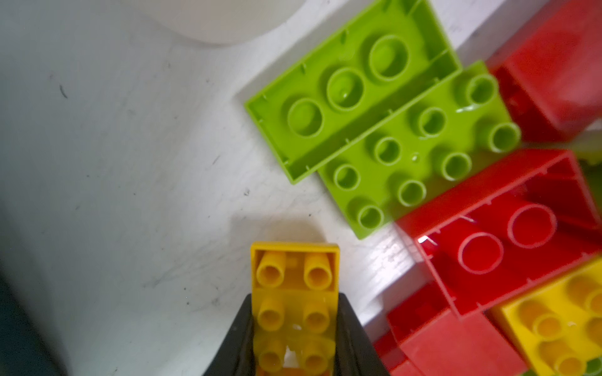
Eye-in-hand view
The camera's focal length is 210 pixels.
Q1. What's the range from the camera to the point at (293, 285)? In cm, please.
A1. 7.7 centimeters.

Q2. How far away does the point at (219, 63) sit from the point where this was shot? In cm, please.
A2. 8.4 centimeters.

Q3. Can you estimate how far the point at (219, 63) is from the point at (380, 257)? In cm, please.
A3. 10.1 centimeters.

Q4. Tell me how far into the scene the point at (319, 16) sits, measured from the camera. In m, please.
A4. 0.079 meters.

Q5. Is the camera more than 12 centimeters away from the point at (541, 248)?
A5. No.

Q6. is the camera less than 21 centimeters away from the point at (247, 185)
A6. Yes.

